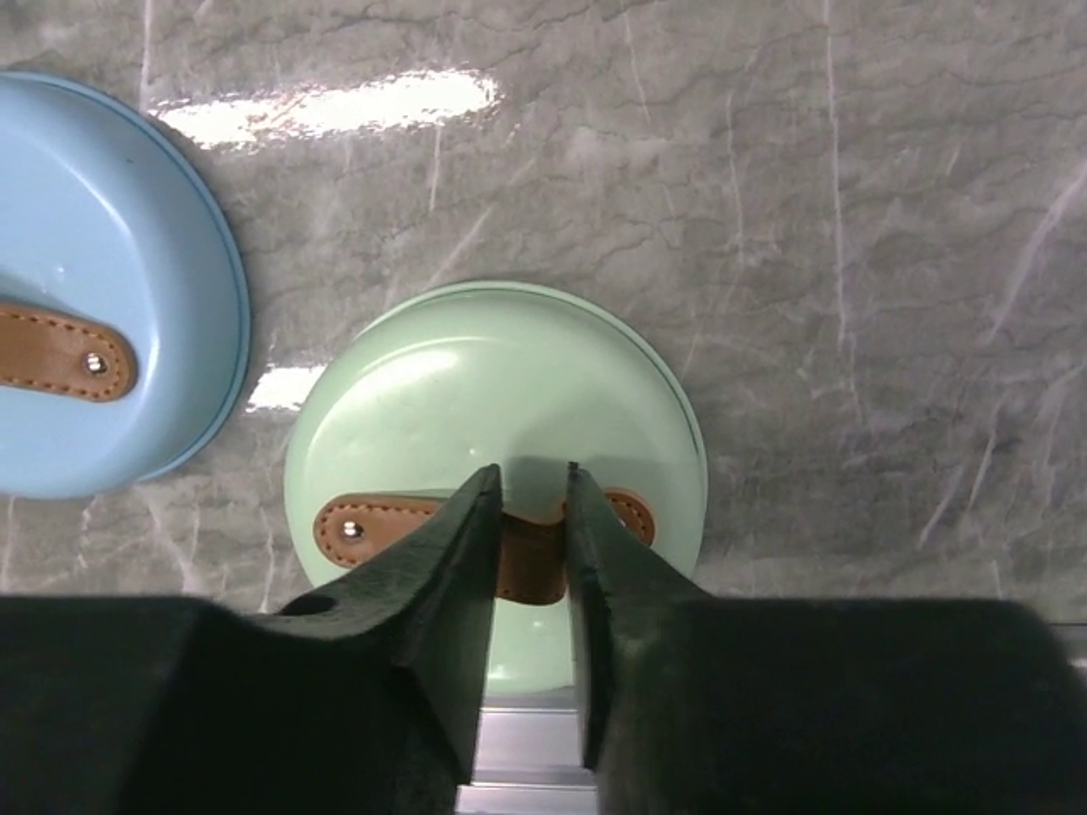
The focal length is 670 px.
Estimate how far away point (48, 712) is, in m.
0.031
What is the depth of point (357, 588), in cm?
8.3
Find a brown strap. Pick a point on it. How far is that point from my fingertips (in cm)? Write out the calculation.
Where the fingertips would meet: pixel (532, 486), depth ≈ 14.9 cm
Brown strap: pixel (65, 355), depth ≈ 15.6 cm
Forward = object depth - fingertip depth = 15.6 - 14.9 = 0.7 cm
Right of the fingertips ≈ -11.1 cm
Down from the fingertips ≈ -3.0 cm
Distance = √(forward² + right² + down²) = √(0.7² + (-11.1)² + (-3.0)²) = 11.5 cm
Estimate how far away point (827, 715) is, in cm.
3.0
